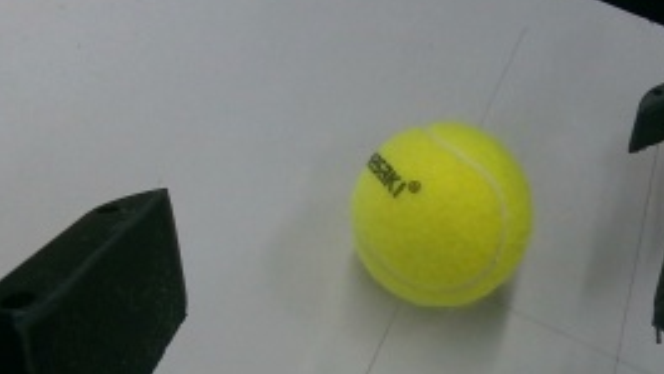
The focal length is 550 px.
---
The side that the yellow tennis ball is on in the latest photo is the right.
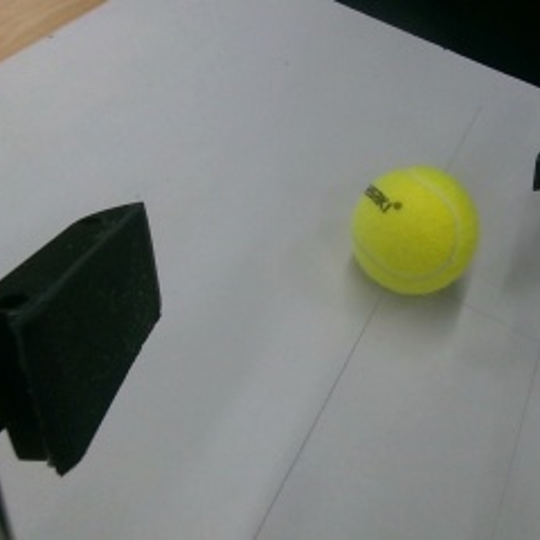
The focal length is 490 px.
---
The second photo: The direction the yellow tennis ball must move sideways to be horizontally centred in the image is left.
